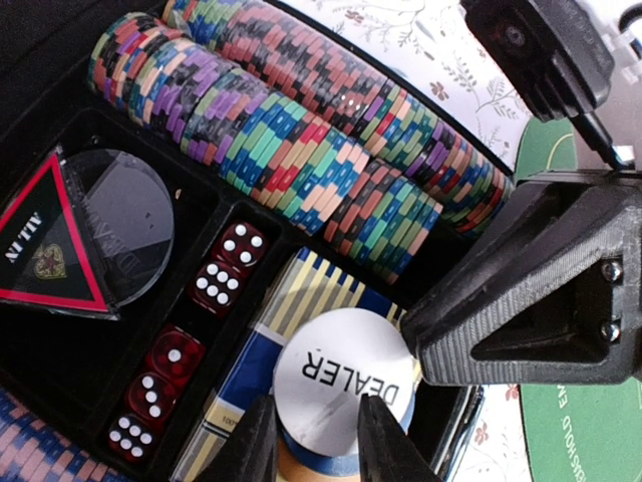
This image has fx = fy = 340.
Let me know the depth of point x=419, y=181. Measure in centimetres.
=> 13.8 centimetres
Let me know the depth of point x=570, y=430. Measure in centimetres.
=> 17.5 centimetres
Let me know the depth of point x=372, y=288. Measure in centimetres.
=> 12.3 centimetres
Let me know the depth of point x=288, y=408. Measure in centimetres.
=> 8.8 centimetres
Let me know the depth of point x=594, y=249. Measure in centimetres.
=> 7.3 centimetres
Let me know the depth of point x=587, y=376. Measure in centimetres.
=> 8.1 centimetres
